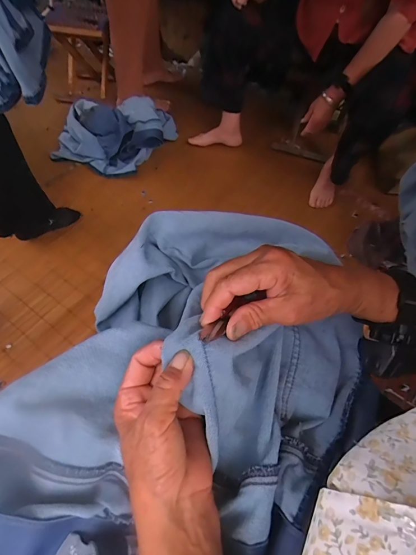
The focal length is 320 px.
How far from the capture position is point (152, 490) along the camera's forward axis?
19.9 centimetres

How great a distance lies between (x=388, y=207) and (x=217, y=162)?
0.615 meters

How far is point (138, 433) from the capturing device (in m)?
0.215

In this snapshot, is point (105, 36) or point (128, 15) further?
point (105, 36)

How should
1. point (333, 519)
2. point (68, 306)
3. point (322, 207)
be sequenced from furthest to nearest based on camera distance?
point (322, 207) → point (68, 306) → point (333, 519)

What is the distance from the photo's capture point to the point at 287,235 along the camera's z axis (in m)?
0.381

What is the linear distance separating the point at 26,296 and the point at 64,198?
14.36 inches

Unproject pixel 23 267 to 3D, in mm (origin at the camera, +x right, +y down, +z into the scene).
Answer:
(-553, -31, 964)

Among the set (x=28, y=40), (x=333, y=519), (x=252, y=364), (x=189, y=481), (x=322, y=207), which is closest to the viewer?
(x=333, y=519)

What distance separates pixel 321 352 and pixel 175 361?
0.166m

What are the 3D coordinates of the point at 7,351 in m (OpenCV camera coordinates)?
(-0.513, 0.190, 0.821)

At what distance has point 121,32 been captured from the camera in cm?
107.8

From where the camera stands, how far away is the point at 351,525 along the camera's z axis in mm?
183

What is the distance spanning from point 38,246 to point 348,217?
1.027 m

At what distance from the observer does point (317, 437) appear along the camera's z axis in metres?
0.280

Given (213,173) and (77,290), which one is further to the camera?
(213,173)

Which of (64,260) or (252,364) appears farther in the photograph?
(64,260)

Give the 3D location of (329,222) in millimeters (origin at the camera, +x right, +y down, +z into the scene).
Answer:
(442, -201, 1168)

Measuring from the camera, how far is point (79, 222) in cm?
105.8

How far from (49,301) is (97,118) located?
0.645 meters

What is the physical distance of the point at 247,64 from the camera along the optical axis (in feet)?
3.723

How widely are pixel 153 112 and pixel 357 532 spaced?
1227 mm

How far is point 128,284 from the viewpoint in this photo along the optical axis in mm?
342
